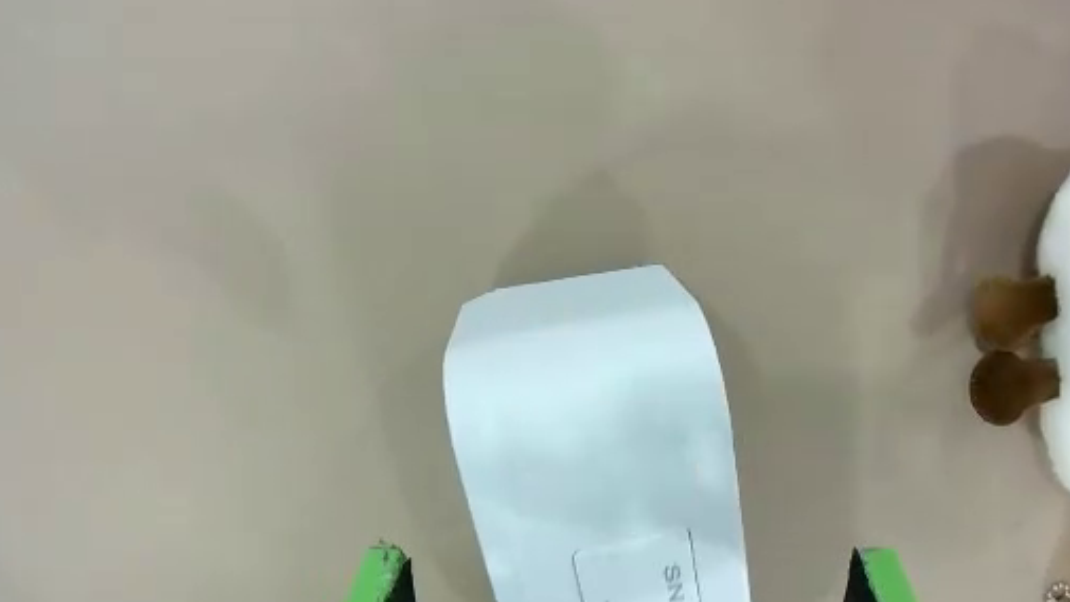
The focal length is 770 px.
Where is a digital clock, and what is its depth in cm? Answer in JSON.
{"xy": [587, 429], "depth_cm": 12.9}
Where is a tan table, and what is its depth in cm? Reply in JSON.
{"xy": [219, 172], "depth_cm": 17.5}
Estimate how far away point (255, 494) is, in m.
0.20
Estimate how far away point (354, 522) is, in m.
0.21
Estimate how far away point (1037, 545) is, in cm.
22.5
